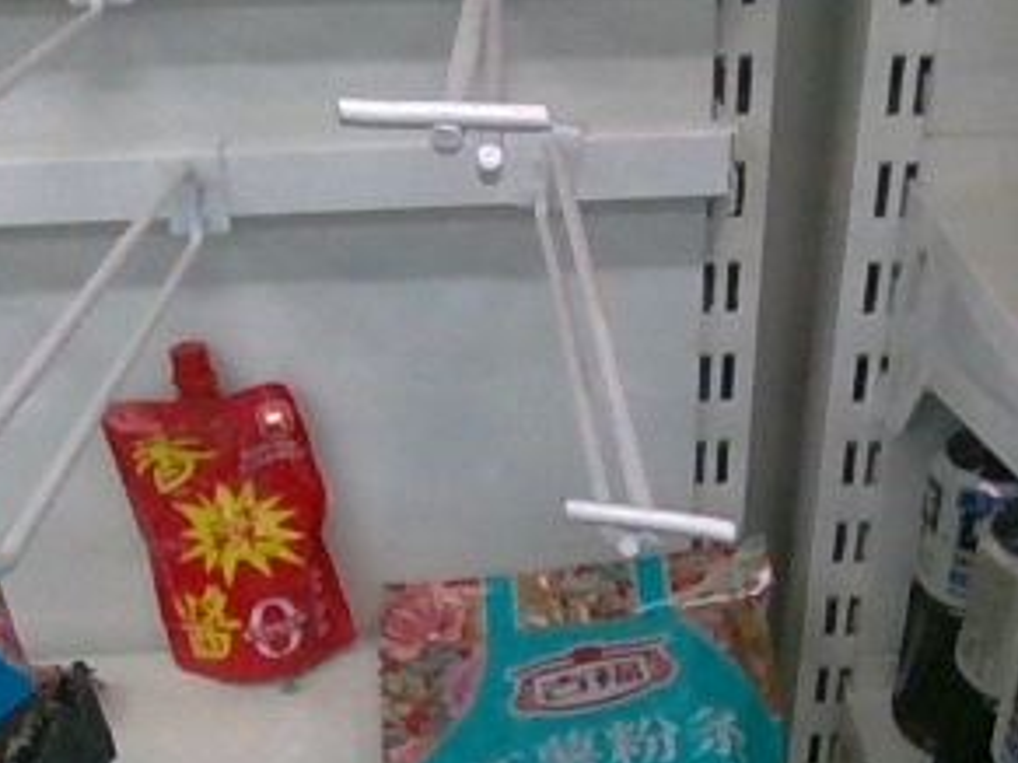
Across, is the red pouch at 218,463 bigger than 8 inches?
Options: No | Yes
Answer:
No
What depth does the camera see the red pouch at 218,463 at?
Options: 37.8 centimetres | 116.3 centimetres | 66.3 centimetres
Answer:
66.3 centimetres
